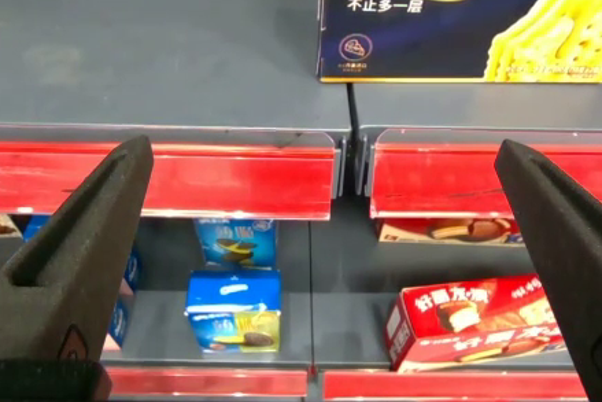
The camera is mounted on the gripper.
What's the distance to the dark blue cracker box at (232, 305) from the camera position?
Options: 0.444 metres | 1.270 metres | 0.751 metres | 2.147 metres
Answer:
0.444 metres
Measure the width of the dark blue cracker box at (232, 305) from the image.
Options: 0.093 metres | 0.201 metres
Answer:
0.093 metres
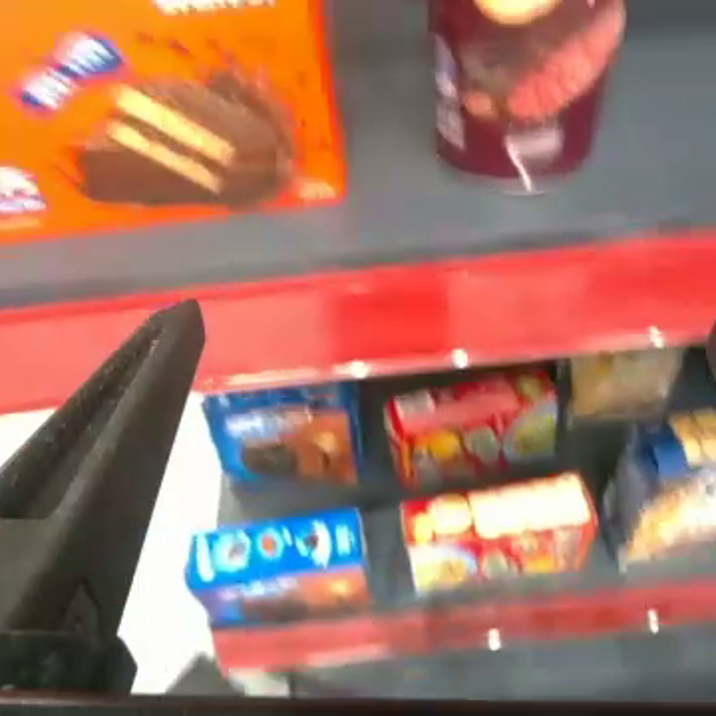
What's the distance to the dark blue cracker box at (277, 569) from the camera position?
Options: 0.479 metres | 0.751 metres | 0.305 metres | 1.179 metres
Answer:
0.479 metres
